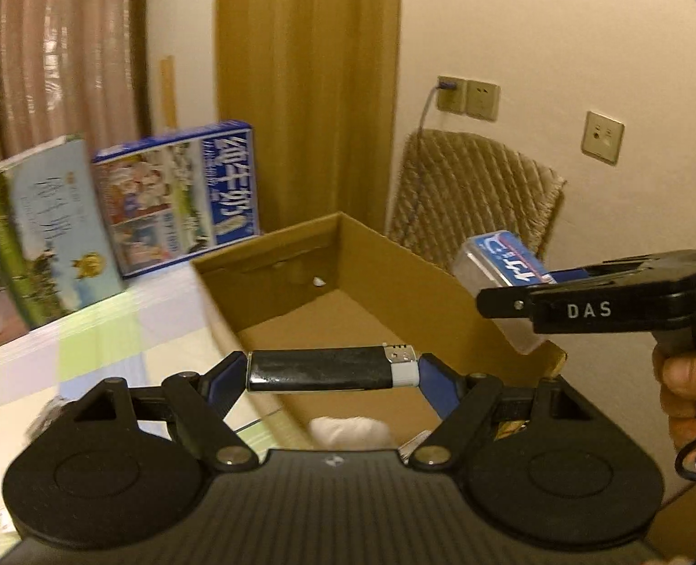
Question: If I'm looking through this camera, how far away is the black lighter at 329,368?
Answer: Around 14.8 centimeters

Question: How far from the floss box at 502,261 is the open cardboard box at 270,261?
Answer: Around 28.6 centimeters

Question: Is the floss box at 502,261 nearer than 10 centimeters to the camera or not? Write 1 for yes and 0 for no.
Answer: 0

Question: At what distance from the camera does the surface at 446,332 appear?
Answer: Around 37.2 centimeters

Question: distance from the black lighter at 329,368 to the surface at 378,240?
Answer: Around 28.1 centimeters

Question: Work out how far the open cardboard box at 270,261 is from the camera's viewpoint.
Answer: Around 41.3 centimeters

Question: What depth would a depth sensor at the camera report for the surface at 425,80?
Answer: Around 74.9 centimeters

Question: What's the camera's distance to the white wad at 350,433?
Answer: Around 27.8 centimeters

